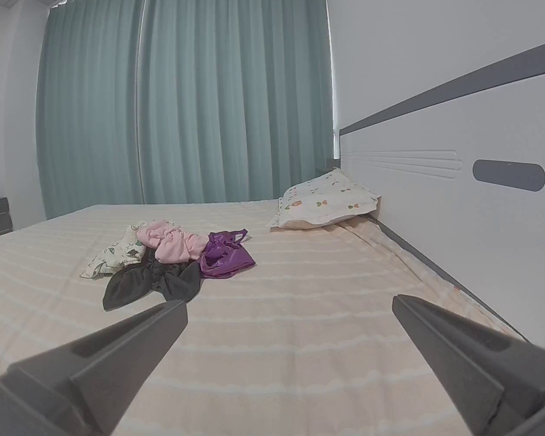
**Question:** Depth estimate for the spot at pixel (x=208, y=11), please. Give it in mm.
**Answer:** 1447 millimetres from the camera.

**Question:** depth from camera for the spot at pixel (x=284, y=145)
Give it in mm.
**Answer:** It's about 1775 millimetres away.

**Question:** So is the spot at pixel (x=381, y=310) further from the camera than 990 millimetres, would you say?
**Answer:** no

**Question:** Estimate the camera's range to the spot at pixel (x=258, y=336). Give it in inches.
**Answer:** 15.0 inches from the camera.

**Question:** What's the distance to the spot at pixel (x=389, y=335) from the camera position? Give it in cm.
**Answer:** Approximately 33.9 centimetres.

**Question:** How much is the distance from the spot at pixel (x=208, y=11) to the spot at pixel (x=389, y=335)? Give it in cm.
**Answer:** My estimate is 239.0 centimetres.

